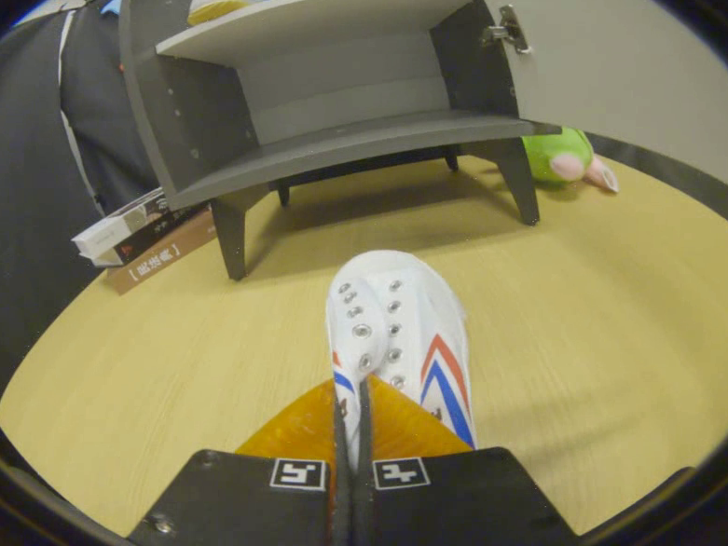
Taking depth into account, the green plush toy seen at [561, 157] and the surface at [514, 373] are 316 mm apart.
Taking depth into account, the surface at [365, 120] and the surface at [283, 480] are 519 mm apart.
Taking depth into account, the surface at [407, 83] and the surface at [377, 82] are 51 mm apart.
